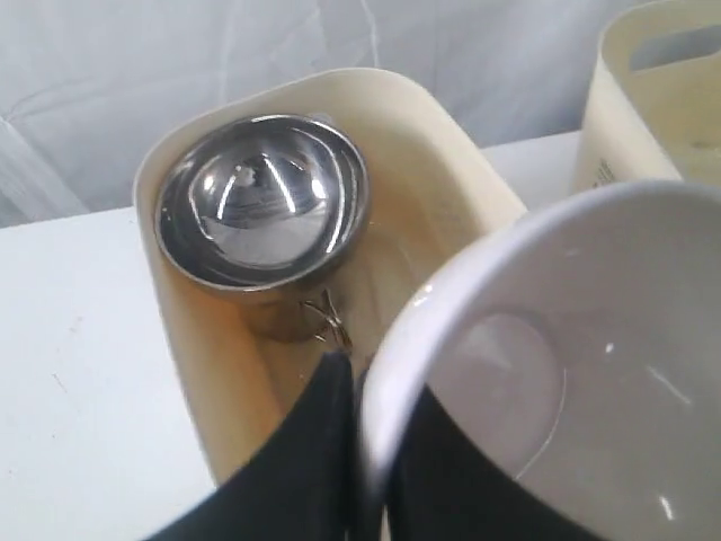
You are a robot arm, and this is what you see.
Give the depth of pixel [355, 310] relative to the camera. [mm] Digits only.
399

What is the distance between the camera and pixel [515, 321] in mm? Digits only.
152

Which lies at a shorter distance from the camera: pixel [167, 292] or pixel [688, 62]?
pixel [167, 292]

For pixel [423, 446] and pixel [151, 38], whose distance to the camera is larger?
pixel [151, 38]

